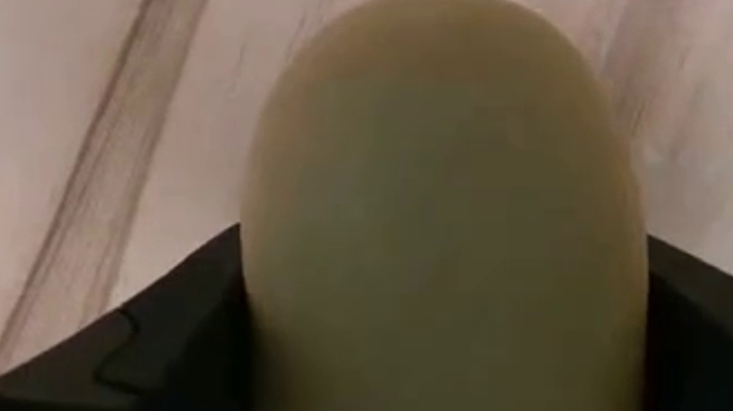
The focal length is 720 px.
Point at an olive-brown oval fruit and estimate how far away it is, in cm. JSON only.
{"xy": [445, 234], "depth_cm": 7.4}
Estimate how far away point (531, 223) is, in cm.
7.5
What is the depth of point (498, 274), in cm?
7.4
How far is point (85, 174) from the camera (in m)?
0.113
